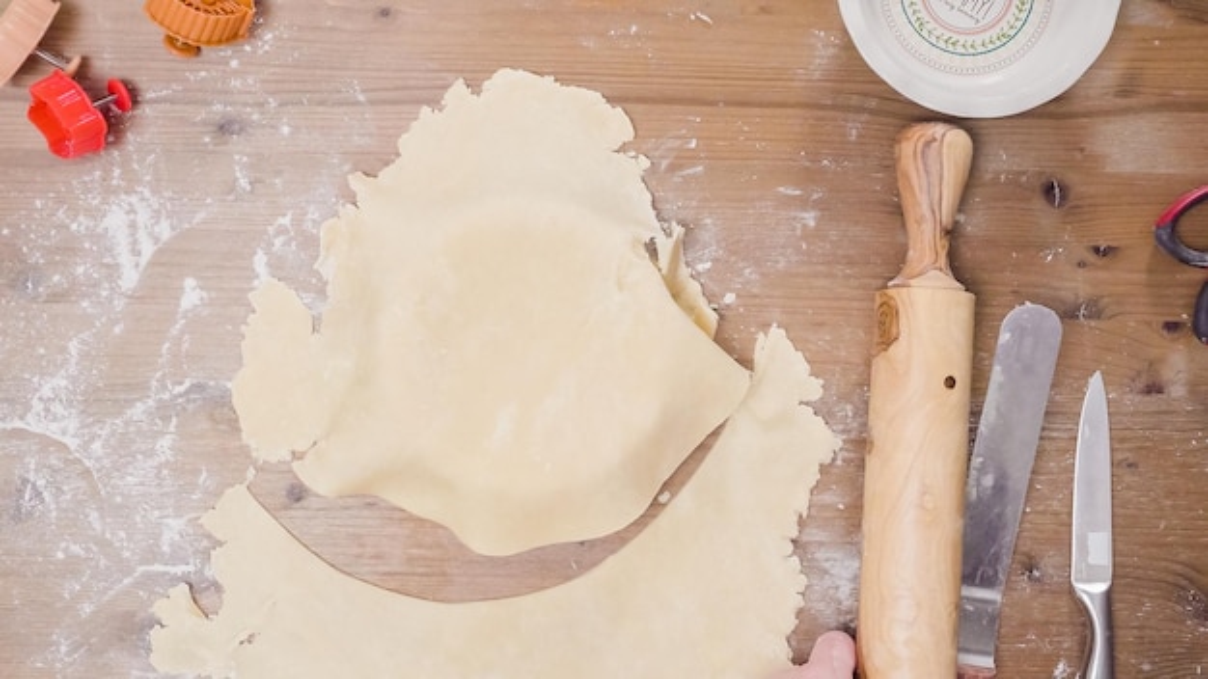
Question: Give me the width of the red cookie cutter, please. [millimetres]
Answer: 43 millimeters

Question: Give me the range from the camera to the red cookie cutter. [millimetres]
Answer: 998 millimeters

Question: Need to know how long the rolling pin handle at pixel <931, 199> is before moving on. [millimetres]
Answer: 92 millimeters

